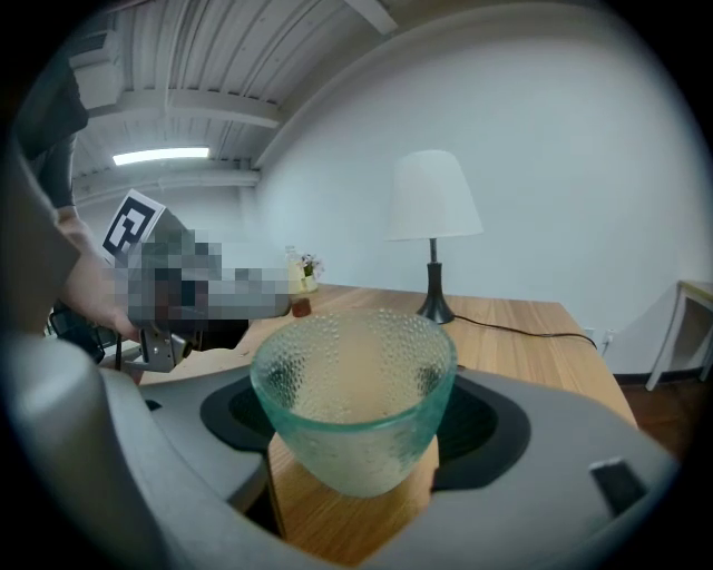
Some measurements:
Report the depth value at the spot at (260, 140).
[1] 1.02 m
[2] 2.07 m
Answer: [2] 2.07 m
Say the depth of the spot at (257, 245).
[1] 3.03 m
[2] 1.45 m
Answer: [1] 3.03 m
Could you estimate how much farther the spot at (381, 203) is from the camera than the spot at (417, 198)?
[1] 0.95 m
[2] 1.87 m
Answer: [1] 0.95 m
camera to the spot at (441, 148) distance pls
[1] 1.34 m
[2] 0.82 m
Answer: [2] 0.82 m
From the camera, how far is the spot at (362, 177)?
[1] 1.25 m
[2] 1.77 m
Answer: [1] 1.25 m
